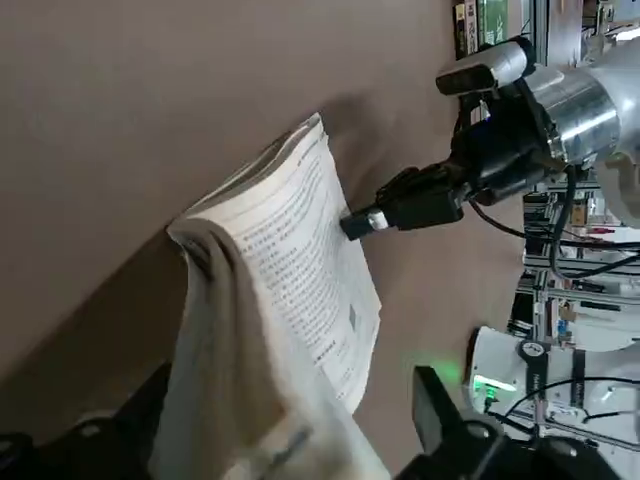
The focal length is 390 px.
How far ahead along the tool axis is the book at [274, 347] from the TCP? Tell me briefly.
The book at [274, 347]: 1.2 cm.
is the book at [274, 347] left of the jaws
Yes.
